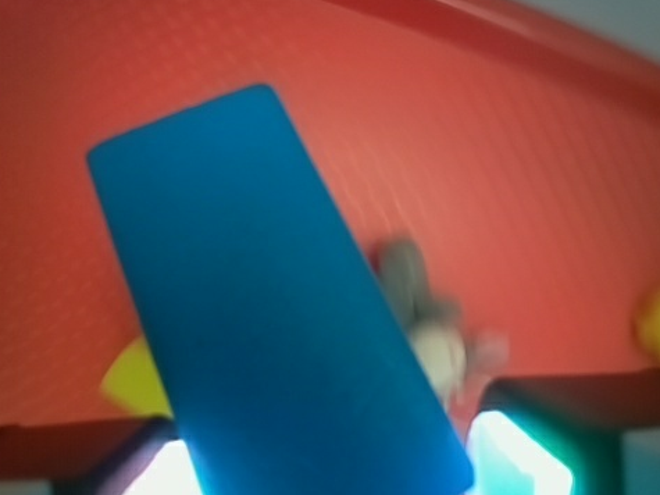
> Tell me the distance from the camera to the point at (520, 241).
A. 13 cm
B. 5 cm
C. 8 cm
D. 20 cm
D.
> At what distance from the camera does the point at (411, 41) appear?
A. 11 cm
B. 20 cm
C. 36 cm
B.
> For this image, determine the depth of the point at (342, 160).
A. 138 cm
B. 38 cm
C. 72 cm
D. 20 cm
D.
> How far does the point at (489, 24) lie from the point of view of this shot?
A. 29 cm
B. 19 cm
B.
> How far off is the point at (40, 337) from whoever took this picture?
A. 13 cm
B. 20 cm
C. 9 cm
B.
